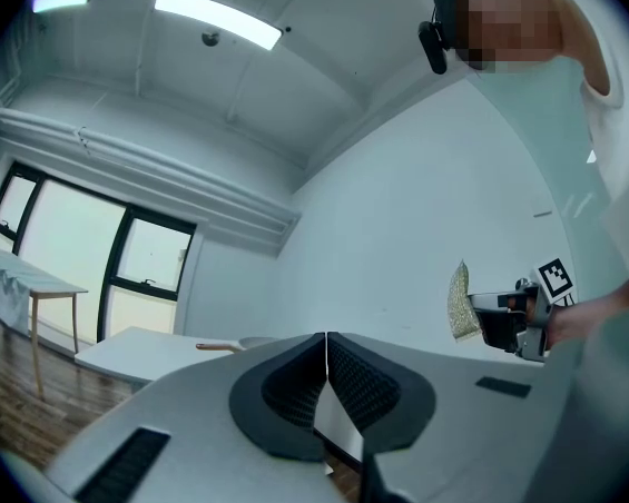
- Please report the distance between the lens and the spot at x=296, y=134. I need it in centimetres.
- 213.7 cm.
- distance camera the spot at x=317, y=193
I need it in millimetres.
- It's 1743 mm away.
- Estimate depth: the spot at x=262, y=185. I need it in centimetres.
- 206.4 cm or so.
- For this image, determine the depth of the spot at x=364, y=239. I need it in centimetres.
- The spot at x=364, y=239 sits about 106.3 cm away.
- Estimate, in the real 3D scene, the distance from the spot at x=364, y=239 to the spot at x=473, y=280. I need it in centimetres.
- My estimate is 66.2 cm.
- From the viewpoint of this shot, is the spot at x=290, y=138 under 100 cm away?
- no
